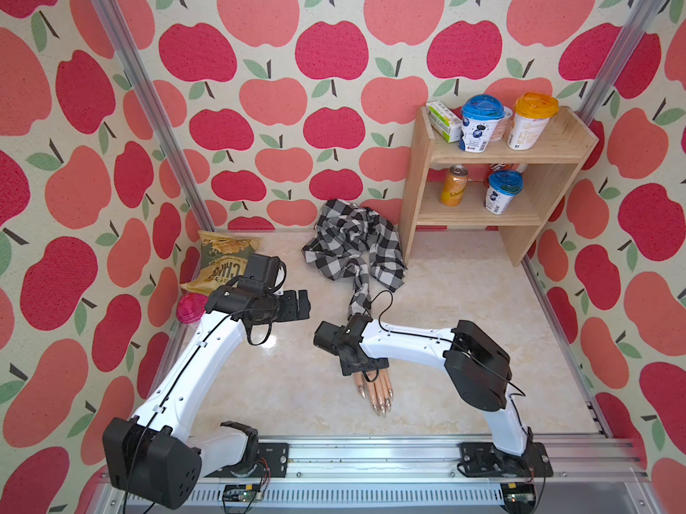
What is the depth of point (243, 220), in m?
1.240
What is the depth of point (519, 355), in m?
0.927
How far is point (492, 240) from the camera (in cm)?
121.5
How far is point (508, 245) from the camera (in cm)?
117.2
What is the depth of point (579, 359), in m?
0.949
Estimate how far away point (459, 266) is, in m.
1.136
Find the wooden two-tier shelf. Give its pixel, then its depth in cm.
(560, 146), 82.9 cm
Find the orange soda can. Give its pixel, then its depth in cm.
(455, 180), 93.3 cm
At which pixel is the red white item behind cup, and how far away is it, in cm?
(520, 167), 106.0 cm
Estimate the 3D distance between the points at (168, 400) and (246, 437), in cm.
28.5
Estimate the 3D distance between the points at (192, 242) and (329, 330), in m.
0.710
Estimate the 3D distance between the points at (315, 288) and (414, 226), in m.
0.380
